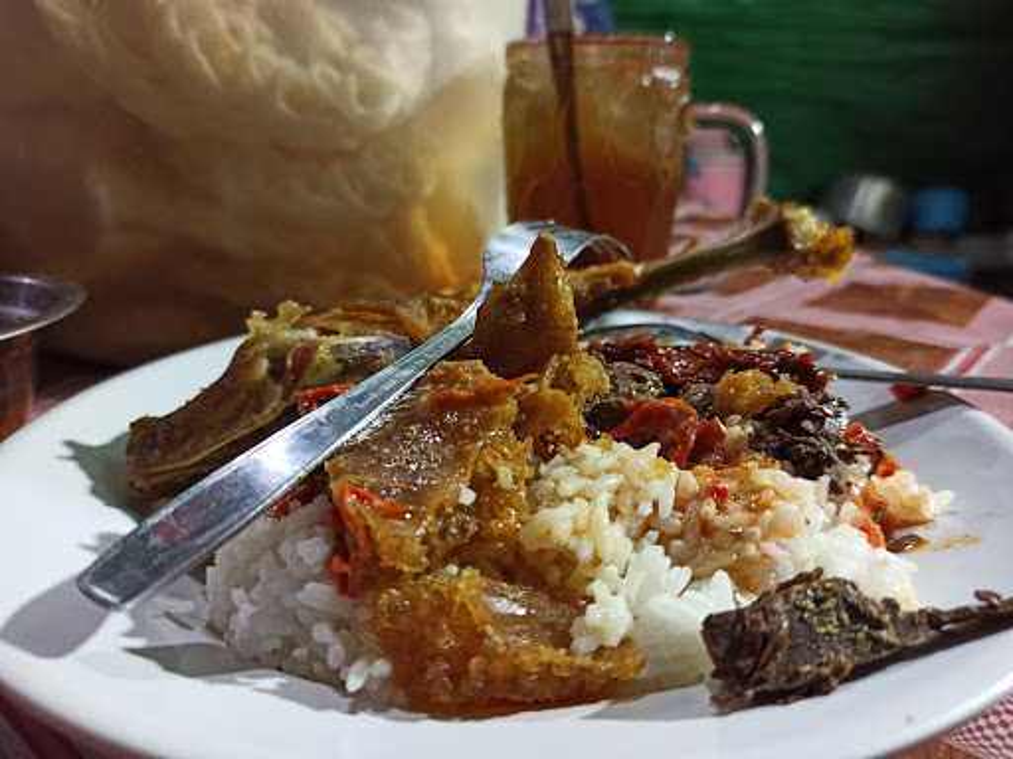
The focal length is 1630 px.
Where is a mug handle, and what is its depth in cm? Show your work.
Pixel: (748, 143)
Edge pixels: (719, 103), (766, 190)
Size in pixels = √((766 - 719)² + (190 - 103)²) = 99 px
Real size ≈ 4.4 cm
Depth = focal length × real size / size in pixels = 1630 × 4.4 / 99 = 72.4 cm
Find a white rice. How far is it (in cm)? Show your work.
Pixel: (600, 546)
Edge pixels: (214, 605), (944, 499)
Size in pixels = √((944 - 214)² + (605 - 499)²) = 738 px
Real size ≈ 17.3 cm
Depth = focal length × real size / size in pixels = 1630 × 17.3 / 738 = 38.2 cm
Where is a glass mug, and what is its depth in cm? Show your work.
Pixel: (614, 137)
Edge pixels: (505, 123), (766, 157)
Size in pixels = √((766 - 505)² + (157 - 123)²) = 263 px
Real size ≈ 10.3 cm
Depth = focal length × real size / size in pixels = 1630 × 10.3 / 263 = 63.8 cm
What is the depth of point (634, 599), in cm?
37.2
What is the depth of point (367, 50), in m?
0.542
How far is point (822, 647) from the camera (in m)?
0.339
